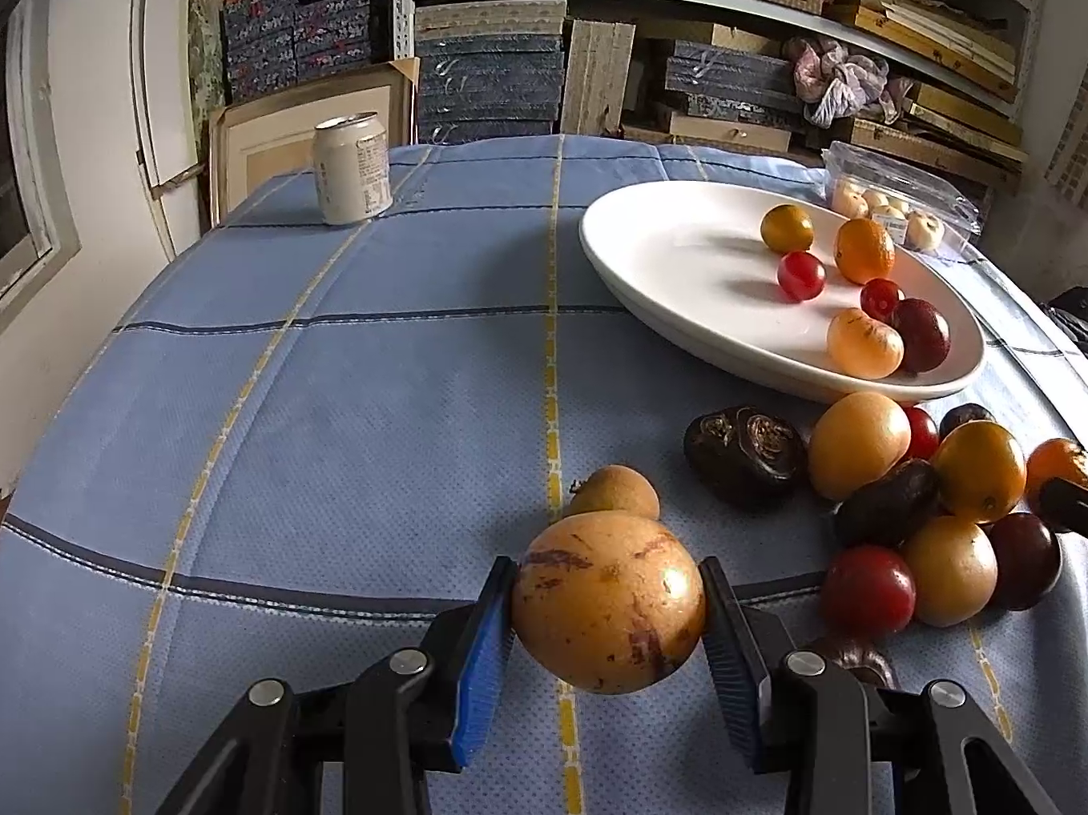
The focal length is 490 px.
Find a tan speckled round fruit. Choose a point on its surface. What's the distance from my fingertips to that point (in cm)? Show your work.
Where the fingertips would meet: at (608, 572), depth ≈ 13.1 cm
Tan speckled round fruit: at (608, 594), depth ≈ 9.5 cm
Forward = object depth - fingertip depth = 9.5 - 13.1 = -3.6 cm
Right of the fingertips ≈ 0.0 cm
Down from the fingertips ≈ -0.5 cm
Total distance = √(forward² + right² + down²) = √((-3.6)² + 0.0² + (-0.5)²) = 3.6 cm
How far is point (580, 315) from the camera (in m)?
0.26
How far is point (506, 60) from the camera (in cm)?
96.6
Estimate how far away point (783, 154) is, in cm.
116.9
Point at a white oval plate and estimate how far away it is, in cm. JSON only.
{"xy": [679, 251], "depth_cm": 30.7}
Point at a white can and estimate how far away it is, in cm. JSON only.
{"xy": [350, 146], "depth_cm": 28.7}
